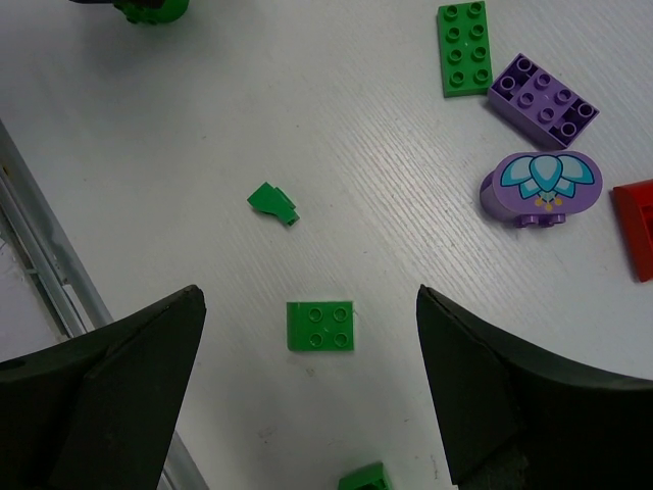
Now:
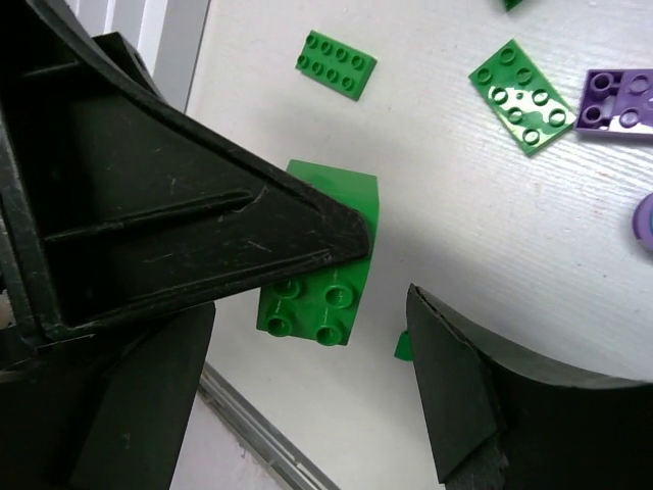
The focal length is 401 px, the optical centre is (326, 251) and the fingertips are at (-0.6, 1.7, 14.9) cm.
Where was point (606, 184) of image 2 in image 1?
[482, 146]
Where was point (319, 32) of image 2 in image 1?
out of view
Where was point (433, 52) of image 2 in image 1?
out of view
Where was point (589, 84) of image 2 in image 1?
[515, 62]
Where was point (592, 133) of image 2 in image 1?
[495, 101]
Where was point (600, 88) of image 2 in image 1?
[521, 68]
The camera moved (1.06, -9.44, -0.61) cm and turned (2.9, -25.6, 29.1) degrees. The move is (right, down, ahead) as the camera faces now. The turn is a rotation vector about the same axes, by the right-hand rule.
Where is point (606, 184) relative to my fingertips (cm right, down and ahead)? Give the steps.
Same point in image 1: (482, 146)
Lens distortion: small
Without the rotation = (482, 146) rotated by (-2.9, 25.6, -29.1) degrees = (636, 7)
Parallax in y = 7 - 184 = -177 px
Pixels from centre = 7 - 251 = -244 px
Depth = (focal length * move down - pixels from centre * move ahead) / parallax = (401 * (-9.44) - (-244) * (-0.61)) / (-177) = (-3785.44 - 148.84) / (-177) = -3934.28 / (-177) = 22.2 cm
Right of the camera: about 15.7 cm
Down from the camera: about -3.8 cm
From the fingertips = (right, down, depth) - fingertips = (15.7, -3.8, 22.2) - (-0.6, 1.7, 14.9) = (16.3, -5.5, 7.3) cm
Between the fingers? no
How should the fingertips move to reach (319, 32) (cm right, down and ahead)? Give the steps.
Same point in image 1: out of view, so can't triangulate
Depth by eye: about 32.1 cm
Right of the camera: about -0.6 cm
Down from the camera: about -17.7 cm
From the fingertips = (right, down, depth) - fingertips = (-0.6, -17.7, 32.1) - (-0.6, 1.7, 14.9) = (0.0, -19.4, 17.2) cm
Between the fingers? no
